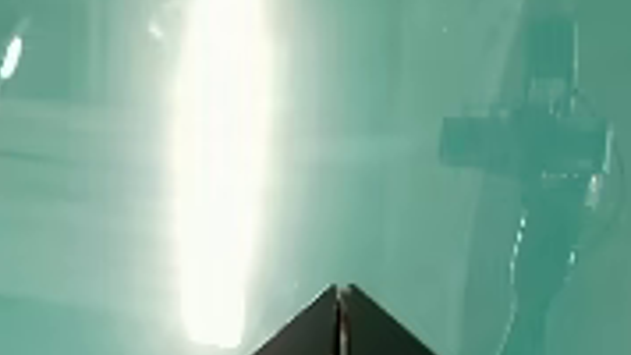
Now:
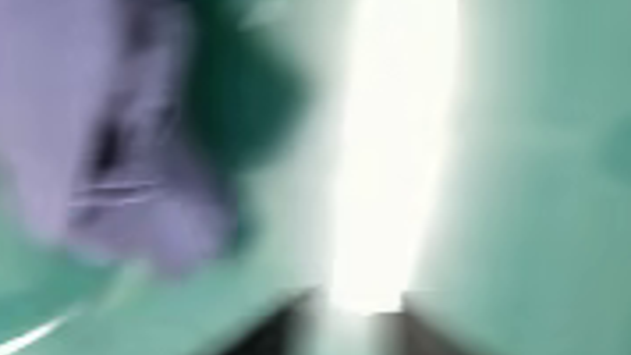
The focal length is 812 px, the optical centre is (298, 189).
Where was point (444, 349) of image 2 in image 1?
on the gripper
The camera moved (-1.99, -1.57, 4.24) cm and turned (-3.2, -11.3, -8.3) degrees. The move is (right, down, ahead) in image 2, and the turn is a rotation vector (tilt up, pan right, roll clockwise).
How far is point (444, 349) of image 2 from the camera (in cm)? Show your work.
Same point in image 1: it moves with the camera, so can't triangulate
Depth by eye ≈ 13.0 cm
